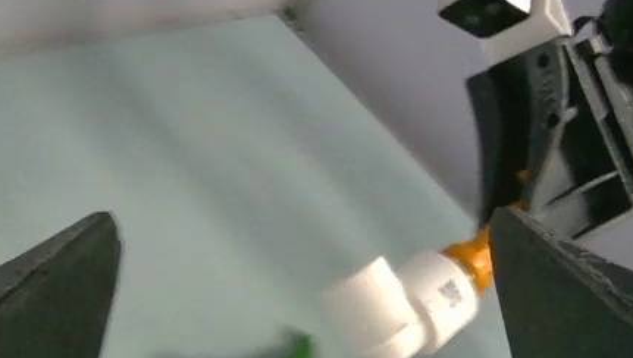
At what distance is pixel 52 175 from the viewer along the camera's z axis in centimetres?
67.6

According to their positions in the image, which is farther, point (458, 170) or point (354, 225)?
point (458, 170)

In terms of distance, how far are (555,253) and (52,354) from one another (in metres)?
0.089

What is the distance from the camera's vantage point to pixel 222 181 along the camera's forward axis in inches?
30.18

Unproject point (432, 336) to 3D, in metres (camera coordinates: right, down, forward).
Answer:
(0.049, 0.066, 0.270)

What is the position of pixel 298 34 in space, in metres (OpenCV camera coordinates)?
(-0.031, -0.255, 1.099)

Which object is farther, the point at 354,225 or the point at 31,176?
the point at 354,225

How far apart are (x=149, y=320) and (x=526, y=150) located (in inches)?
16.15

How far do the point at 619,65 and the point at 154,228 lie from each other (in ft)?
1.598

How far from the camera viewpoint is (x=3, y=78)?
0.734 m

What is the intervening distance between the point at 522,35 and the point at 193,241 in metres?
0.446

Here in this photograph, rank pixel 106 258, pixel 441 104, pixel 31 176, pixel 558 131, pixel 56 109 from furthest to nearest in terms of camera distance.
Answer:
1. pixel 441 104
2. pixel 56 109
3. pixel 31 176
4. pixel 558 131
5. pixel 106 258

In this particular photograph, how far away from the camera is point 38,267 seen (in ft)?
0.345

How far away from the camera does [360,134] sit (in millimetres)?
938

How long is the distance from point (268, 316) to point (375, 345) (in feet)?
1.384

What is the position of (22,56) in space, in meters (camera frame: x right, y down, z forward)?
(-0.363, -0.152, 0.768)

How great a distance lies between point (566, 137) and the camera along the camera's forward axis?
13.08 inches

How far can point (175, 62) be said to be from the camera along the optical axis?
877mm

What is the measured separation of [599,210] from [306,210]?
489 mm

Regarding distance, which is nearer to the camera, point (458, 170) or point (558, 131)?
point (558, 131)

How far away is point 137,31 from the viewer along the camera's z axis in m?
0.885

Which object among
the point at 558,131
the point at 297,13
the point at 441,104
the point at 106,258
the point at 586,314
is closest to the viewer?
the point at 586,314

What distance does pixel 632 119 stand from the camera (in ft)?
1.104
